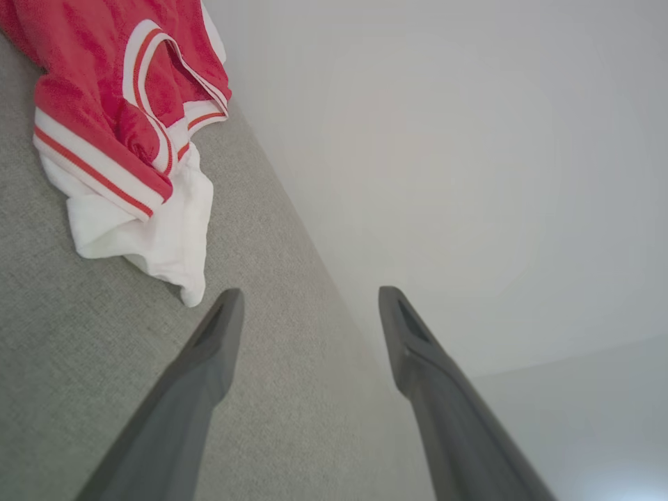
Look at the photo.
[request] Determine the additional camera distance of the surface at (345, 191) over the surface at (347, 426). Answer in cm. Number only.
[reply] 25.3
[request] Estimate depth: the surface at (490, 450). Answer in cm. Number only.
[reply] 5.9
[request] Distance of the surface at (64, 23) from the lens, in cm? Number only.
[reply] 14.7
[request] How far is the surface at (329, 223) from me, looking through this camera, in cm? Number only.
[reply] 61.8
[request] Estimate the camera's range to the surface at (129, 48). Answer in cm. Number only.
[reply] 19.3
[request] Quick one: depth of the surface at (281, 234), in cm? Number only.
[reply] 34.4
